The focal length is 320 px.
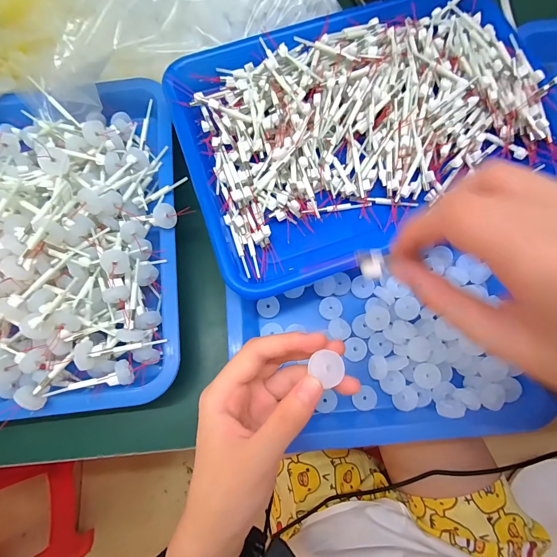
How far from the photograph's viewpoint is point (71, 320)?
0.256 metres

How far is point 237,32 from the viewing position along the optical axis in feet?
1.105

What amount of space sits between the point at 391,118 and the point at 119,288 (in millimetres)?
278

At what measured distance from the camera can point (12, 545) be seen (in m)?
0.869

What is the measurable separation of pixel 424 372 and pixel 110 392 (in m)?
0.263

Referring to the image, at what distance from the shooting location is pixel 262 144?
0.985 feet

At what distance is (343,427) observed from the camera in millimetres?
258

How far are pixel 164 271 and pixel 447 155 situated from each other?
0.271 metres

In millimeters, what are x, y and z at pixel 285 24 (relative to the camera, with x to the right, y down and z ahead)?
(8, -243, 340)

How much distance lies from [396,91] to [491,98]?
3.23 inches

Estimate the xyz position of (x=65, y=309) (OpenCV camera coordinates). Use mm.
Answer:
(-165, 26, 253)

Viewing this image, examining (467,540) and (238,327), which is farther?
(467,540)

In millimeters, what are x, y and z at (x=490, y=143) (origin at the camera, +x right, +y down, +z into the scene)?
(194, -120, 299)

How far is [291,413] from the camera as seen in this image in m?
0.159

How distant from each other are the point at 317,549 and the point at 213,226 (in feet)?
1.341

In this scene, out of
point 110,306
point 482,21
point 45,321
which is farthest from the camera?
point 482,21

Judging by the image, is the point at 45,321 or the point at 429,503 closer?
the point at 45,321

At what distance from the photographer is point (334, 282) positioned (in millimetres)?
295

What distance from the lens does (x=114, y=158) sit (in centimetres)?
33.0

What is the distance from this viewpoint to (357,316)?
11.32 inches

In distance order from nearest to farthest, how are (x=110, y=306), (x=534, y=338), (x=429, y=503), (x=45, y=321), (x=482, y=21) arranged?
(x=534, y=338) → (x=45, y=321) → (x=110, y=306) → (x=482, y=21) → (x=429, y=503)

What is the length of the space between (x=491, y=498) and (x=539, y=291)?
382mm

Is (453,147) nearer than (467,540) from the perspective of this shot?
Yes
